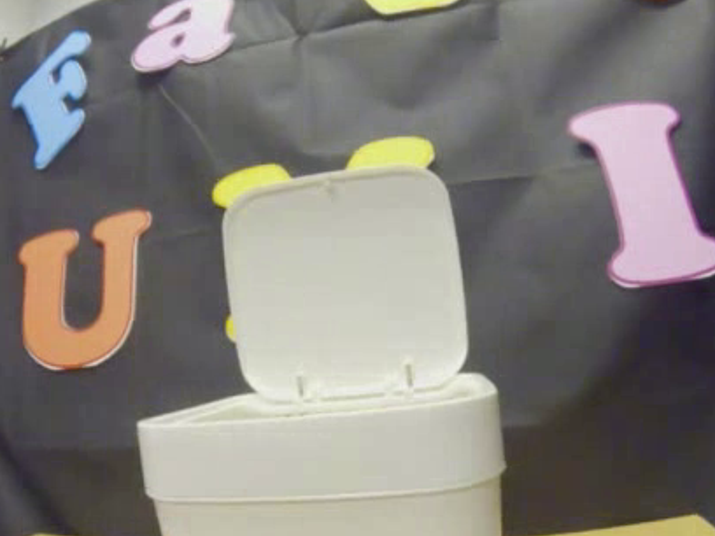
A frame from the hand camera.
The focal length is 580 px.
Prompt: How far away from the viewer does point x=179, y=256 sit? Measure in centimetres. Round it. Write numbers in words.
Response: Ninety centimetres.

Prompt: What distance separates point x=270, y=7 from the camera? Measure in centimetres. Round it. Write numbers in words.
Response: Ninety-eight centimetres.

Prompt: From this vantage point, how far off is point x=493, y=263? Measure in centimetres. Round it. Write numbers in words.
Response: Seventy-eight centimetres.

Prompt: What distance is there between point x=493, y=263 and point x=421, y=470? Measure in centimetres. Round it. Write numbers in words.
Response: Fifty-seven centimetres.

Prompt: camera to point x=675, y=274 distance pls
Measure in centimetres. Round it. Write numbers in words.
Response: Sixty-eight centimetres.

Prompt: Do you think point x=421, y=470 or point x=109, y=505 is closer to the camera?
Response: Point x=421, y=470.

Prompt: distance camera point x=703, y=197
Measure in centimetres. Round it. Write numbers in words.
Response: Sixty-nine centimetres.

